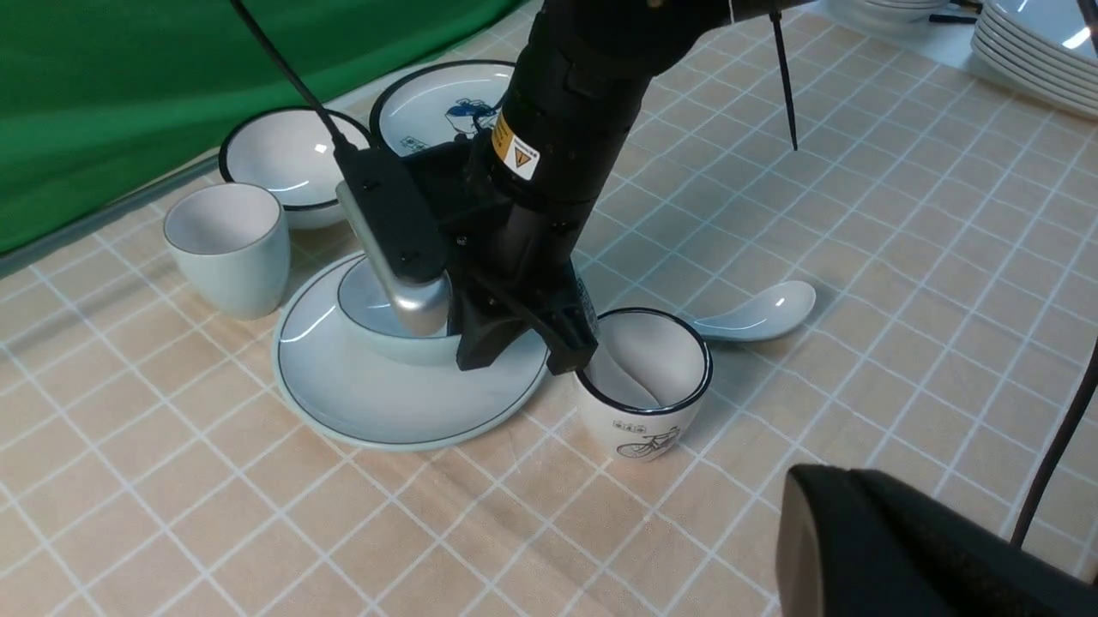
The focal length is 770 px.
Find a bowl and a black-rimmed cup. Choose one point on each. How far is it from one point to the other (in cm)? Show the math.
Bowl: pixel (276, 157), depth ≈ 59.9 cm
Black-rimmed cup: pixel (654, 354), depth ≈ 46.3 cm
Difference across the image ≈ 31.0 cm
Depth difference = 59.9 − 46.3 = 13.6 cm
Total distance = √(difference across the image² + depth difference²) = √(31.0² + 13.6²) = 33.9 cm
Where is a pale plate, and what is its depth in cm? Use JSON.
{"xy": [379, 404], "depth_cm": 48.4}
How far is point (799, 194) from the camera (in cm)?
65.8
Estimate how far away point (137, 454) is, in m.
0.461
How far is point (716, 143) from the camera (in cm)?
70.3
